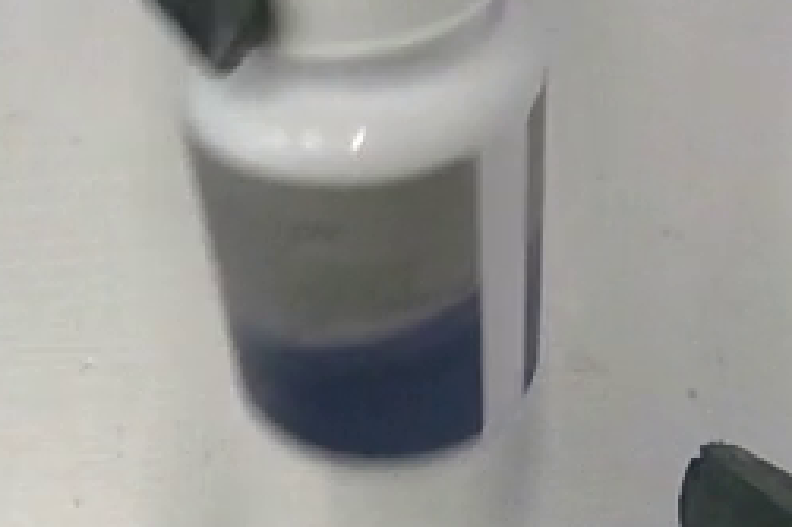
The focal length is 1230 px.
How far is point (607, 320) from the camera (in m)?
0.319
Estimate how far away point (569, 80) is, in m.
0.338
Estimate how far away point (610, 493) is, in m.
0.306
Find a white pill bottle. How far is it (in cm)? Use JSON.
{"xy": [370, 146], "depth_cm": 14.9}
